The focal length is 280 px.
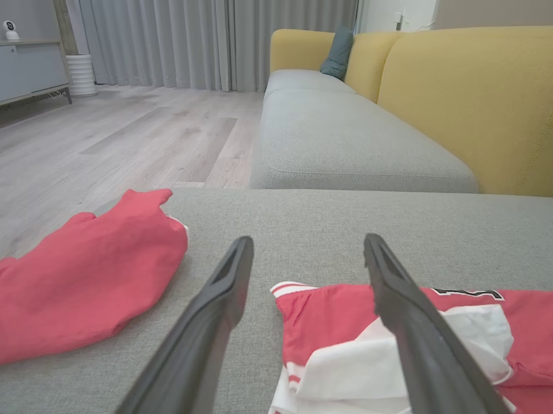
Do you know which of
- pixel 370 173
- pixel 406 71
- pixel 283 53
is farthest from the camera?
pixel 283 53

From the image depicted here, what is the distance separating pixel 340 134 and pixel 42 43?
269.3cm

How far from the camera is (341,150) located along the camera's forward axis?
0.686 metres

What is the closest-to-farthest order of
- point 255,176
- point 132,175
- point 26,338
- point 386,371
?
point 386,371, point 26,338, point 255,176, point 132,175

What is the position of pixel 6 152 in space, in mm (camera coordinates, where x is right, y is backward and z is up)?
(-1451, -1610, 292)

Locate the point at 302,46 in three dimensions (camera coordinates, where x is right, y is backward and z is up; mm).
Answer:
(233, -2557, 1448)

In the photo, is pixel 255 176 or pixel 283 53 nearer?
pixel 255 176

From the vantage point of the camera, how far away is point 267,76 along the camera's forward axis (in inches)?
139.70

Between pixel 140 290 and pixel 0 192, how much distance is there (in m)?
1.411

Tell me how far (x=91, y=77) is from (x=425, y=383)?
12.151 feet

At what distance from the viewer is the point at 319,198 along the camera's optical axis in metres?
0.449

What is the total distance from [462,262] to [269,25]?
3.706 meters

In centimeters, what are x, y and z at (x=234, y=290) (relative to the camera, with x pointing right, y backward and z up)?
(-1.2, -8.2, -2.4)

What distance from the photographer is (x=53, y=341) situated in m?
0.214

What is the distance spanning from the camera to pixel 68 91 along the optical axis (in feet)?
8.725

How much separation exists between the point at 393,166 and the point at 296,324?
0.547 m

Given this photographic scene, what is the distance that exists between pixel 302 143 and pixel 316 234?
0.427 meters

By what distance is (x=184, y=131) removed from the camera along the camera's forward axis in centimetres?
202.9

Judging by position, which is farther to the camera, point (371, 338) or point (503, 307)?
point (503, 307)

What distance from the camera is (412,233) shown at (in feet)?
1.116

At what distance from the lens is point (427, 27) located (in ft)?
5.258

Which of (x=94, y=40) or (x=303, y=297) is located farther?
(x=94, y=40)

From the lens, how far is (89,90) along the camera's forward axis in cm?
297.6
